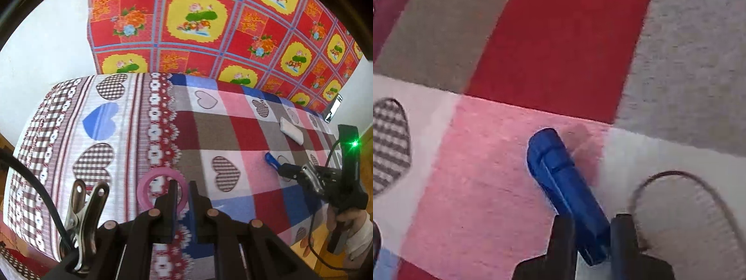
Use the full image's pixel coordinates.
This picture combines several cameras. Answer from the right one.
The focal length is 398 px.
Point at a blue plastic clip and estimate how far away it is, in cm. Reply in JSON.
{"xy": [562, 183], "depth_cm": 13.7}
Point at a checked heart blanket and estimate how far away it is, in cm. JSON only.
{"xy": [723, 55], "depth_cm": 15.3}
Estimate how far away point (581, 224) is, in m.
0.13
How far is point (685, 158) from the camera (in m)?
0.14
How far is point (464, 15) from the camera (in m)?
0.20
